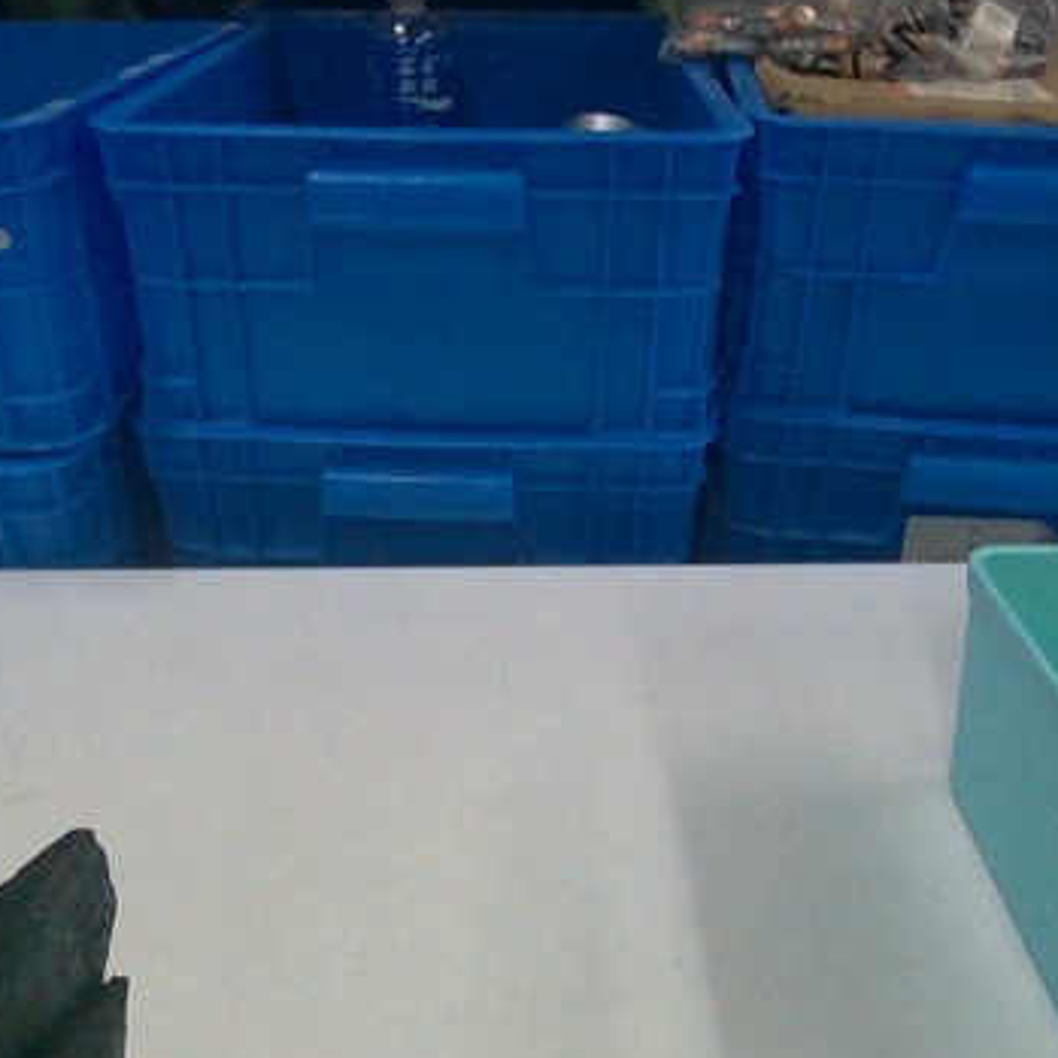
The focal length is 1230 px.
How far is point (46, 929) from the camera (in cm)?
8.6
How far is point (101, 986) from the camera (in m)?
0.094
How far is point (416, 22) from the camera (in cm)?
84.5
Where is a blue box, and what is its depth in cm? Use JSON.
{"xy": [968, 274], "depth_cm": 62.7}
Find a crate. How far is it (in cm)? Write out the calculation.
Pixel: (492, 274)
Edge pixels: (124, 220), (724, 229)
Size in the image = √((724 − 124)² + (229 − 220)²) = 600 px
Physical size ≈ 28.9 cm
Depth = focal length × physical size / size in the image = 1230 × 28.9 / 600 = 59.2 cm
